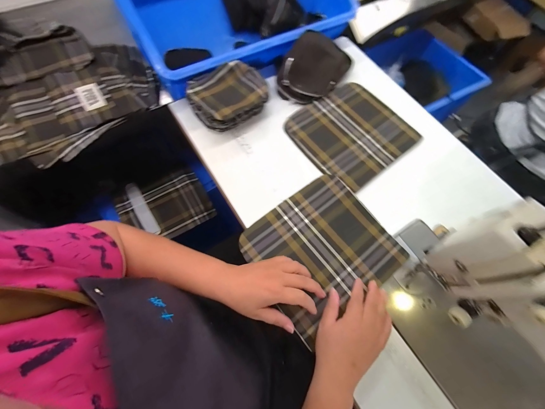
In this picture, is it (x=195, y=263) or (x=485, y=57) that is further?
(x=485, y=57)

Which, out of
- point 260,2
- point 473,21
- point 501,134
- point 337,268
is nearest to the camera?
point 337,268

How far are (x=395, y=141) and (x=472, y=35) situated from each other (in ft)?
6.142

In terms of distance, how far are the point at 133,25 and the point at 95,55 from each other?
216mm

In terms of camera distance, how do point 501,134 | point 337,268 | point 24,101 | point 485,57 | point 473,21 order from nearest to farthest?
point 337,268 → point 24,101 → point 501,134 → point 473,21 → point 485,57

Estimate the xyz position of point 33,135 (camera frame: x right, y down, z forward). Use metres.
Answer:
(-0.517, -0.149, 0.503)

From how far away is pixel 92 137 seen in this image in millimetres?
476

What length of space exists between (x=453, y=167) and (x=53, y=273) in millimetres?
699

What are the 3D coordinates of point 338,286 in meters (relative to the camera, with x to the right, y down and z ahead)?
(0.115, 0.143, 0.405)

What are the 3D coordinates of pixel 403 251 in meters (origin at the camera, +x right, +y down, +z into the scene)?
(0.244, 0.088, 0.433)

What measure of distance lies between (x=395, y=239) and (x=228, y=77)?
477 mm

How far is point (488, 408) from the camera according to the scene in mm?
361

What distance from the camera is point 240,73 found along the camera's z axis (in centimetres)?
50.6

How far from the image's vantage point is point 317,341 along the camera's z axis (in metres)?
0.350

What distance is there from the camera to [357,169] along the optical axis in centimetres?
48.9

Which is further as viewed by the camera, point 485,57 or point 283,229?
point 485,57

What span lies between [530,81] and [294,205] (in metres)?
1.443

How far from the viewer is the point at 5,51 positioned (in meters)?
0.521

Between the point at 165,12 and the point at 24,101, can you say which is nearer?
the point at 24,101

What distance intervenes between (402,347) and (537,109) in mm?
860

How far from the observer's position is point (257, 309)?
0.342 metres

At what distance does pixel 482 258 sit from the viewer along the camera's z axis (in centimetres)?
24.7

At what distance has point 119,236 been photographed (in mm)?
368
